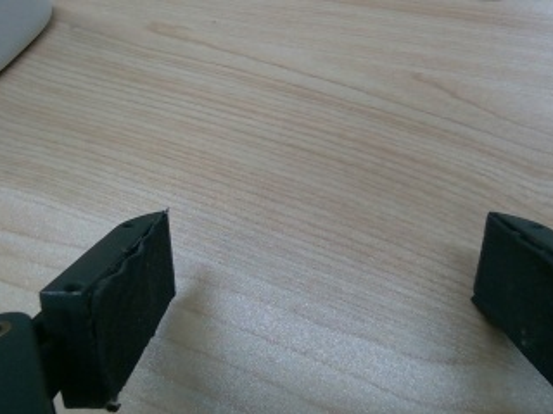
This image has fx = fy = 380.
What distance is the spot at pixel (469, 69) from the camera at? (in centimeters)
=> Roughly 13.9 cm from the viewpoint.
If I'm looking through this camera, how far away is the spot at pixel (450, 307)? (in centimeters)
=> The depth is 9.7 cm.
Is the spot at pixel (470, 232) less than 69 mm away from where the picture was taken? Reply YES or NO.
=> NO.
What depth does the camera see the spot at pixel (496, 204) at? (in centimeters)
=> The spot at pixel (496, 204) sits about 11.0 cm away.
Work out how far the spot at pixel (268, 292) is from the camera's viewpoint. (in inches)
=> The spot at pixel (268, 292) sits about 4.1 in away.
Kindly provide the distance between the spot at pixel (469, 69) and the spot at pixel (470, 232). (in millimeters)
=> About 69 mm, straight-line.
